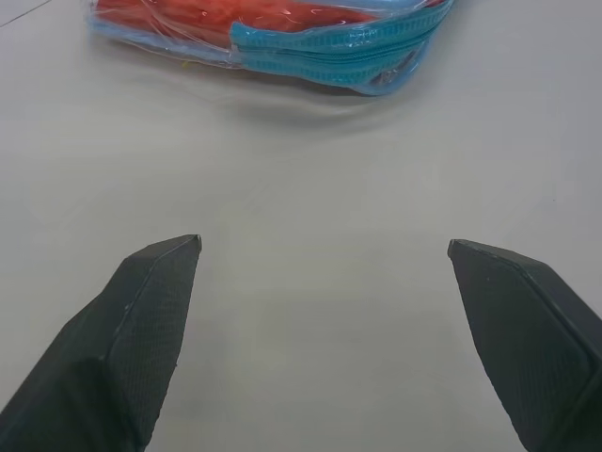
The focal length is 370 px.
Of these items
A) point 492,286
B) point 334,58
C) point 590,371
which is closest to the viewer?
point 590,371

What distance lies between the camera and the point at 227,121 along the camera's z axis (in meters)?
0.16

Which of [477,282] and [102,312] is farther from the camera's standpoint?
[477,282]

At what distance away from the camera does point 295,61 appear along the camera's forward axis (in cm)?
15.8

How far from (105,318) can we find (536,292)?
0.248 feet

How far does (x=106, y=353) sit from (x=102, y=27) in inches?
8.05

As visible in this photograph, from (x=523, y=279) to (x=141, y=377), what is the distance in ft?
0.24

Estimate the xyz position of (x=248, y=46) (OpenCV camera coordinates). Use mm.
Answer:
(-23, -79, 161)

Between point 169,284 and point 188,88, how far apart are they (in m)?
0.13

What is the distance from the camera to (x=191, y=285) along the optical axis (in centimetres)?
9.3

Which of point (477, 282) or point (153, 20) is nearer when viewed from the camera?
point (477, 282)

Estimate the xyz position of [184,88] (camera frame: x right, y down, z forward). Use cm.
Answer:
(-5.5, -6.6, 17.4)

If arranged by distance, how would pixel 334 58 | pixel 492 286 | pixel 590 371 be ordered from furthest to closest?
pixel 334 58
pixel 492 286
pixel 590 371

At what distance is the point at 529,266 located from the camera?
0.07 meters

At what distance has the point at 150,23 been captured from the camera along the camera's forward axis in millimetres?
186

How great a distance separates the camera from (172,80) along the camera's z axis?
0.18 m

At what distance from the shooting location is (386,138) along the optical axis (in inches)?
5.94

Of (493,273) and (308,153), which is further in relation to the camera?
(308,153)

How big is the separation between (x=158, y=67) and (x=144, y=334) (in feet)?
0.52

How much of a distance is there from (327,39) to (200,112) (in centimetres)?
6.4

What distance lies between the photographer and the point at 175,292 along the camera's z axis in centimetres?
7.9

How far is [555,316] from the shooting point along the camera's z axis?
0.06 meters

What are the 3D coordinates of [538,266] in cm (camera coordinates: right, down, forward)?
(4.7, 0.8, 7.3)
